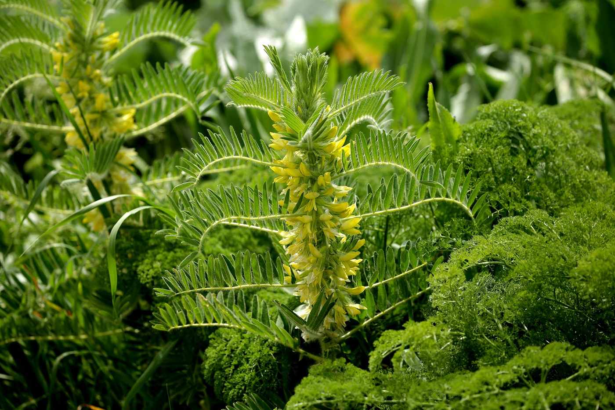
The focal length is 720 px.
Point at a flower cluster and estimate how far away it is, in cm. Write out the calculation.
Pixel: (316, 218)
Edge pixels: (280, 114), (335, 328)
Size in the image = √((335 − 280)² + (328 − 114)²) = 221 px
Real size ≈ 21.0 cm
Depth = focal length × real size / size in the image = 720 × 21.0 / 221 = 68.4 cm
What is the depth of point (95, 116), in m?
0.898
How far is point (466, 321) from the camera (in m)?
0.643
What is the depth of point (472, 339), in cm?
64.2
